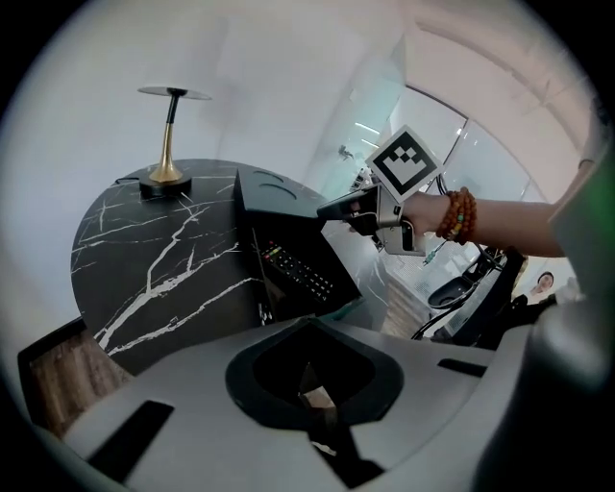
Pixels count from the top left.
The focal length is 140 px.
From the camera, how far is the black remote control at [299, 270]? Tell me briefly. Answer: Somewhere near 20.6 cm.
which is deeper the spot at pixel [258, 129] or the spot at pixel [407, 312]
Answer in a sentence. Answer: The farther one is the spot at pixel [407, 312].
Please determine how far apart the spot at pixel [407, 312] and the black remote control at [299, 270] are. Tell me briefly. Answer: approx 217.8 cm
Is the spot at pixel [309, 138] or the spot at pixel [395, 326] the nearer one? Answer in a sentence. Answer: That's the spot at pixel [309, 138].
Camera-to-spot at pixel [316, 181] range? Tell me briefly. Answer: Somewhere near 119.6 cm.
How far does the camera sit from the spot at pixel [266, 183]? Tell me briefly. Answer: 30.1 cm, roughly.
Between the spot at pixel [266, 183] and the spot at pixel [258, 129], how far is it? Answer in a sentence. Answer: That's roughly 51.7 cm.
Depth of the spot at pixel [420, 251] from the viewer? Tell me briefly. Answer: Roughly 18.0 cm.
